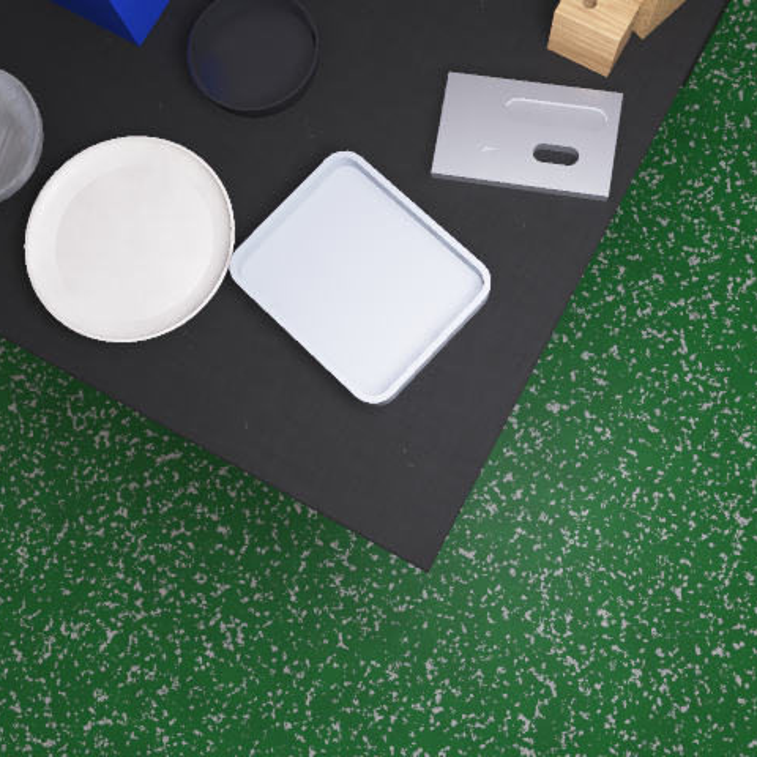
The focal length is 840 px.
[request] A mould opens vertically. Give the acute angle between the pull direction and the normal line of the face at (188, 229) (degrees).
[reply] around 0°
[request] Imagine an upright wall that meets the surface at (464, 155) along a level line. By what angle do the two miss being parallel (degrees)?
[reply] around 90°
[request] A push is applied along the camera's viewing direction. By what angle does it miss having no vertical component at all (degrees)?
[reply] around 79°
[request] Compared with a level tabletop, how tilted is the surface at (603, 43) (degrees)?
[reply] around 89°
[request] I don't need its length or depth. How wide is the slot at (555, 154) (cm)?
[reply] around 1.7 cm
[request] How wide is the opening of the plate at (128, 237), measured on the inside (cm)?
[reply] around 18.5 cm
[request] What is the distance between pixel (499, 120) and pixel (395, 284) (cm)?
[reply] around 17.2 cm
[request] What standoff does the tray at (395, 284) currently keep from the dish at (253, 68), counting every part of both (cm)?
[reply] around 6.7 cm
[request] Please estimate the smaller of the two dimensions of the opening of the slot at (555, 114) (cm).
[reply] around 2.2 cm
